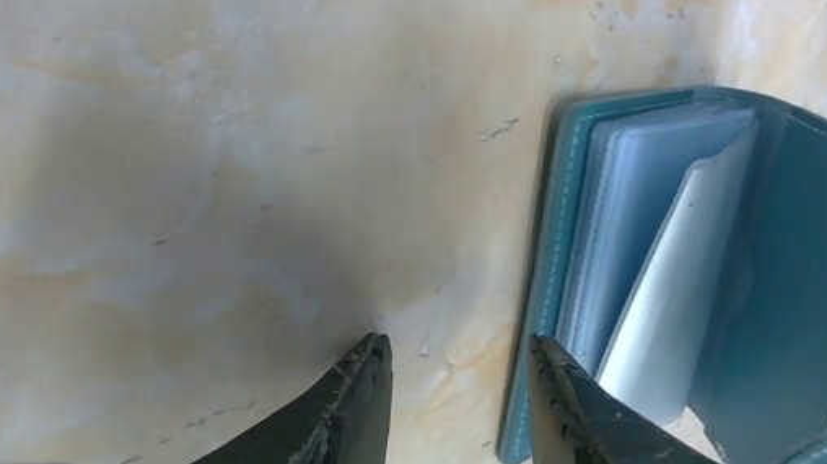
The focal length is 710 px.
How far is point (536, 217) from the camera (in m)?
0.173
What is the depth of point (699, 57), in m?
0.195
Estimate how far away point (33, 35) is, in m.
0.090
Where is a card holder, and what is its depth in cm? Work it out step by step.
Position in the image: (723, 303)
Edges: (715, 444), (777, 100)
Apparent size = sqrt((777 - 715)^2 + (444 - 100)^2) = 350 px
Real size: about 9.8 cm
Distance from the camera = focal length * real size / apparent size = 710 * 9.8 / 350 = 19.9 cm
